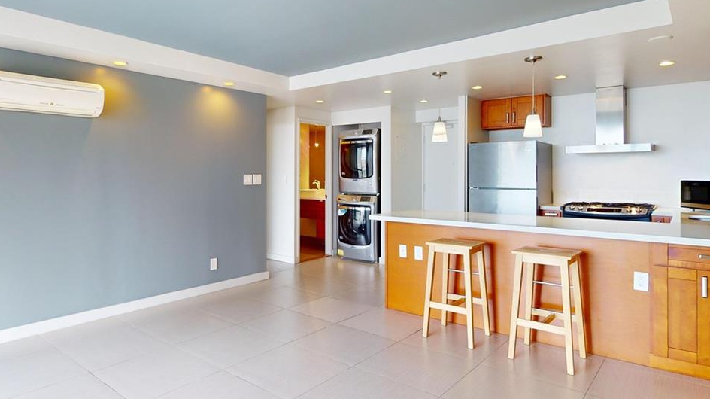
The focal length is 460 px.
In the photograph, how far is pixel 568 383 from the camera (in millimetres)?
2895

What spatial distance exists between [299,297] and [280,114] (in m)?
2.71

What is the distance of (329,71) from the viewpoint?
4.77 m

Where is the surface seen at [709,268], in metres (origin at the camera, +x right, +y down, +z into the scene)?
(2.02, 0.38, 3.00)

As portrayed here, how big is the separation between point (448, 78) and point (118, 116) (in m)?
3.09

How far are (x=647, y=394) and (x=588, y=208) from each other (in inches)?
105

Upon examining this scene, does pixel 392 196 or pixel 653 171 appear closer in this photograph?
pixel 653 171

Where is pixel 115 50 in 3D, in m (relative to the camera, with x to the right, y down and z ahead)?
(-1.93, -1.19, 3.39)

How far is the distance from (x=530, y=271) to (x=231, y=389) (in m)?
2.11

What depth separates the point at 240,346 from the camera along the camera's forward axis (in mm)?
3194

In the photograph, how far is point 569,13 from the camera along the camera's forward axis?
330 centimetres

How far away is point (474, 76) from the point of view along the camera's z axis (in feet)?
14.8

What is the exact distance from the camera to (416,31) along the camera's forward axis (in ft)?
11.8

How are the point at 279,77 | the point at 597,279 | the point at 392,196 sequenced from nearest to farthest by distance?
1. the point at 597,279
2. the point at 279,77
3. the point at 392,196

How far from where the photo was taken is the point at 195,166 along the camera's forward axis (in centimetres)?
440

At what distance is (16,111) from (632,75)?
533 centimetres

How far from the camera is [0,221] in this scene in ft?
9.96

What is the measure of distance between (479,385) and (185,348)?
189 cm

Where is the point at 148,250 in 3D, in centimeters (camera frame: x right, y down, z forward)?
(-191, 46, 402)

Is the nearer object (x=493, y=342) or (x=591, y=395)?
(x=591, y=395)

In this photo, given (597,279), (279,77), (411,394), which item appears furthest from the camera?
(279,77)

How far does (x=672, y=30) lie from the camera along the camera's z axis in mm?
3194
